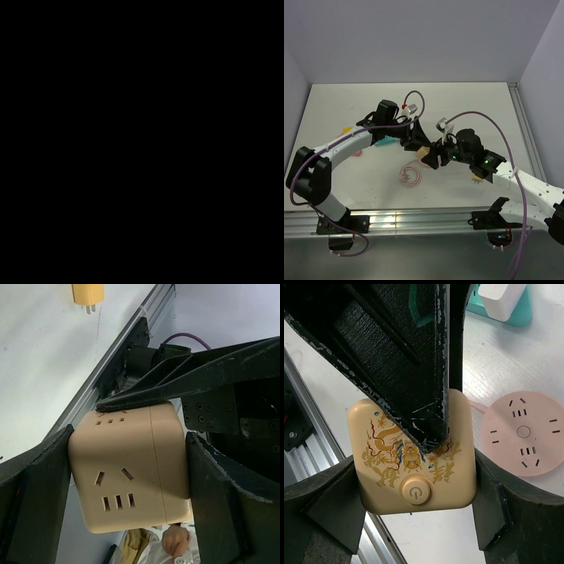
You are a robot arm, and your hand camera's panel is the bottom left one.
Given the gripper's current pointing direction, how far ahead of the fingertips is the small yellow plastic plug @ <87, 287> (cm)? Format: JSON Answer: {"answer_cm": 25.0}
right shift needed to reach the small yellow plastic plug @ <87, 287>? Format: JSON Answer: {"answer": false}
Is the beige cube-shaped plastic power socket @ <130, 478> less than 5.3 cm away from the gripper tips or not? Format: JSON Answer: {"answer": true}
